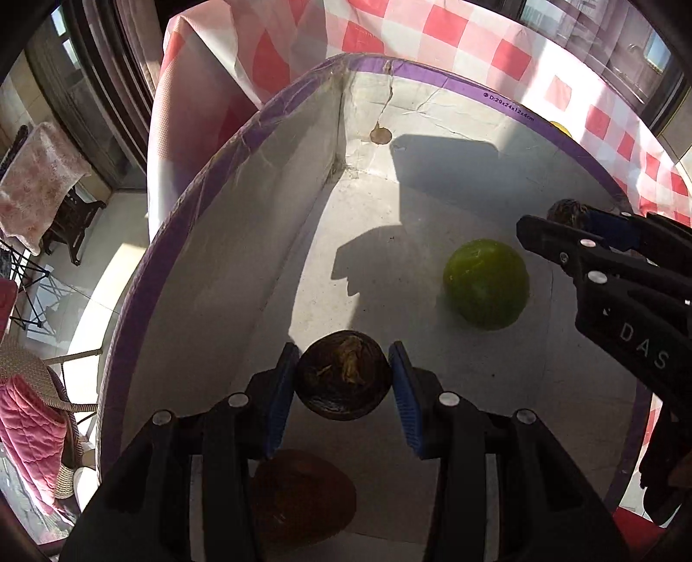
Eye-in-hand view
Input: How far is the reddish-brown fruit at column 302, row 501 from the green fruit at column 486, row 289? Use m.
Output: About 0.16 m.
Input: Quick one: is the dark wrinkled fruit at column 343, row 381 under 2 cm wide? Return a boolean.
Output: False
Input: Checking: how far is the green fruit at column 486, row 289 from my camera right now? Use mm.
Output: About 147 mm.
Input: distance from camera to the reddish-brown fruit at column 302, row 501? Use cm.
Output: About 10 cm.
